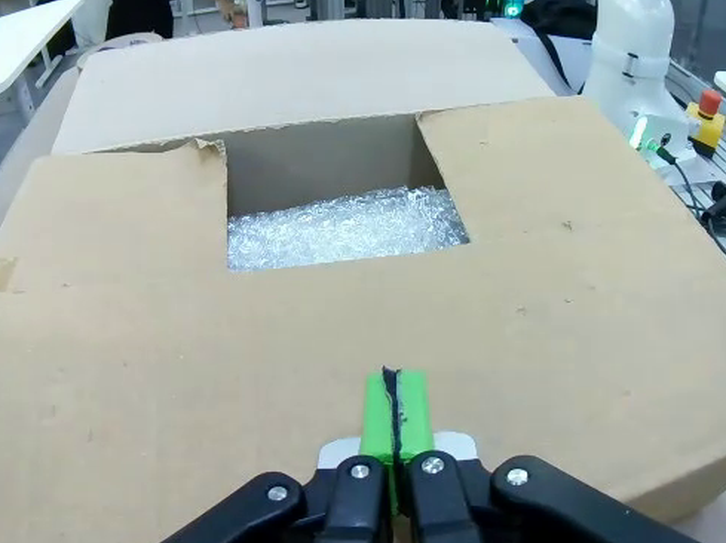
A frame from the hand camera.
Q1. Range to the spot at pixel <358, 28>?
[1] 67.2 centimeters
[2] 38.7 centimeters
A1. 2

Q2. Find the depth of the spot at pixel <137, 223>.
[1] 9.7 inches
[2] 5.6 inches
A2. 1

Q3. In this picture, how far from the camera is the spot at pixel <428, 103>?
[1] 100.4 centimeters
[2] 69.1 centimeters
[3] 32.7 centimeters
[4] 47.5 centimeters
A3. 3

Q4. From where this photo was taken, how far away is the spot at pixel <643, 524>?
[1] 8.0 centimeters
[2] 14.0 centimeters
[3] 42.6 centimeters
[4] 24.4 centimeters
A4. 1

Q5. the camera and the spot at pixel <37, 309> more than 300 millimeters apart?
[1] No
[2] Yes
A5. 1

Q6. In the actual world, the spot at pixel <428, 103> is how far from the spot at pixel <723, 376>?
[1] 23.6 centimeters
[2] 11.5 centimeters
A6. 1

